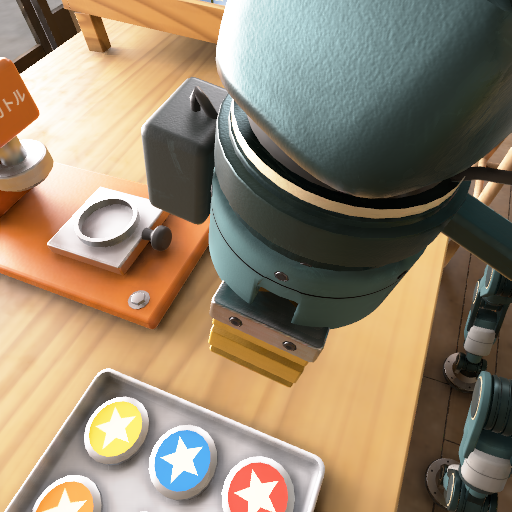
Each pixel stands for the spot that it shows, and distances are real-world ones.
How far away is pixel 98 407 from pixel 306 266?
24.3 centimetres

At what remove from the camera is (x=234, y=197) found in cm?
10.5

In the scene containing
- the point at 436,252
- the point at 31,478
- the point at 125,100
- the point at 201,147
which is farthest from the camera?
the point at 125,100

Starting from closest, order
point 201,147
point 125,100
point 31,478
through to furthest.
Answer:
1. point 201,147
2. point 31,478
3. point 125,100

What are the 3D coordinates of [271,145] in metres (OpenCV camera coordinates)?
(0.004, -0.025, 0.094)

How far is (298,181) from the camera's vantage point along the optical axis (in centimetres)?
9.7

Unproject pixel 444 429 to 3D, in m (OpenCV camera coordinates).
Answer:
(0.418, 0.384, 0.923)

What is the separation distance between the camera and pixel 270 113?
0.085m

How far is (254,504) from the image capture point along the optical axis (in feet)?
0.803

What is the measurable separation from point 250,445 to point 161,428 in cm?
6.2

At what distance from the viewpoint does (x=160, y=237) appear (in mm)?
349

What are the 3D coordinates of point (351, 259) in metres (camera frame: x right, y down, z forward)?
(0.023, 0.001, 0.100)

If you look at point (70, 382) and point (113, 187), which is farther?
point (113, 187)

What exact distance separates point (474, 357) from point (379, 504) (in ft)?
2.564

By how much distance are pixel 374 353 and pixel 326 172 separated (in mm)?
254

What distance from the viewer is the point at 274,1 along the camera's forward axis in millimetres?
81

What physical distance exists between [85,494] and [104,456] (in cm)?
2.3

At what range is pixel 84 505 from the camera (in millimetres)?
252

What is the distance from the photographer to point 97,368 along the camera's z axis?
0.318m

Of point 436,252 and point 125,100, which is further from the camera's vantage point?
point 125,100

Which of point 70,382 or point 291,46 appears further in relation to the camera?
point 70,382

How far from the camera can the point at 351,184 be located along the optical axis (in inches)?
3.09

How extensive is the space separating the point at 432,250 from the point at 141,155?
1.082ft
